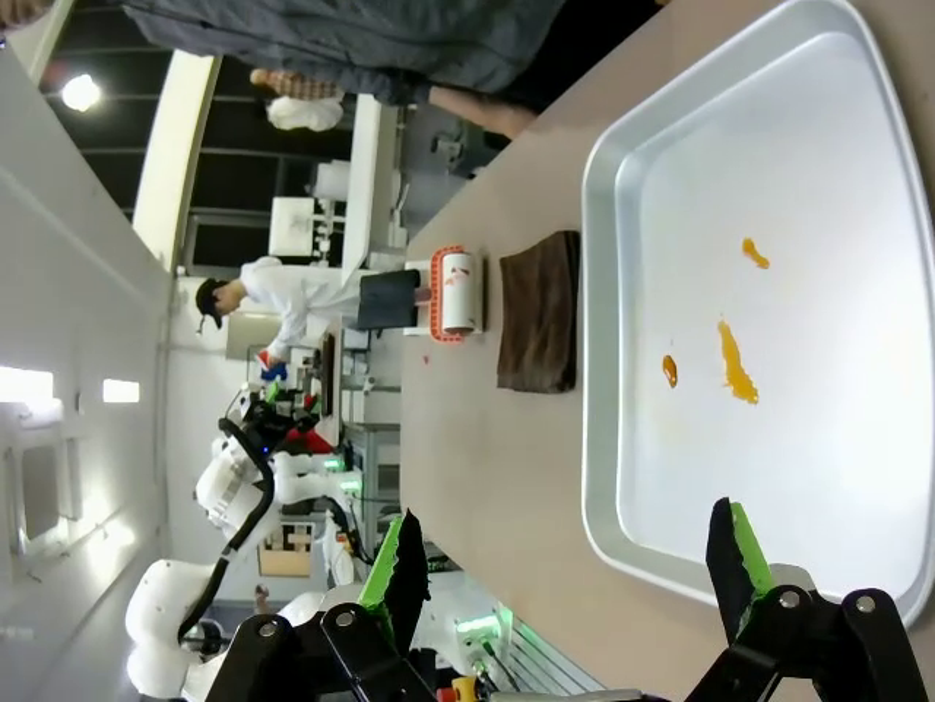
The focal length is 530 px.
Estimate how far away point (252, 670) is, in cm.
8.0
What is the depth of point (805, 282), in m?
0.257
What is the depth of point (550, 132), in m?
0.554
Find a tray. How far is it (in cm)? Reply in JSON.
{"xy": [777, 146], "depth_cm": 26.9}
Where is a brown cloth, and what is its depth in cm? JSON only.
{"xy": [536, 361], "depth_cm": 53.9}
